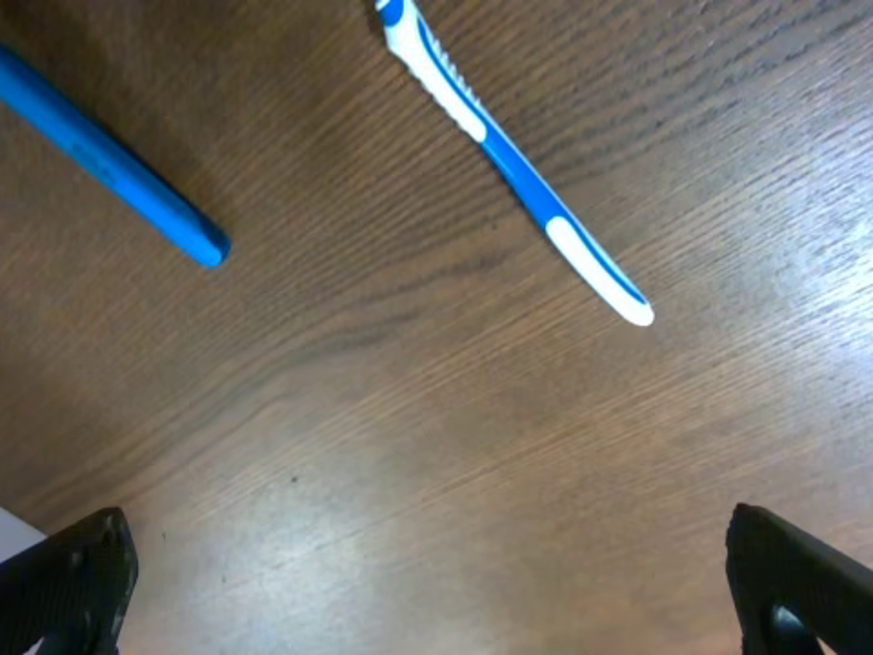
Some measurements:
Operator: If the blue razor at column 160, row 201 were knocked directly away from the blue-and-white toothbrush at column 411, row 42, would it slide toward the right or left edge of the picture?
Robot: left
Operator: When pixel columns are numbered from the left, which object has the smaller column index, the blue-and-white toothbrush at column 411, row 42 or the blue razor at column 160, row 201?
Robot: the blue razor
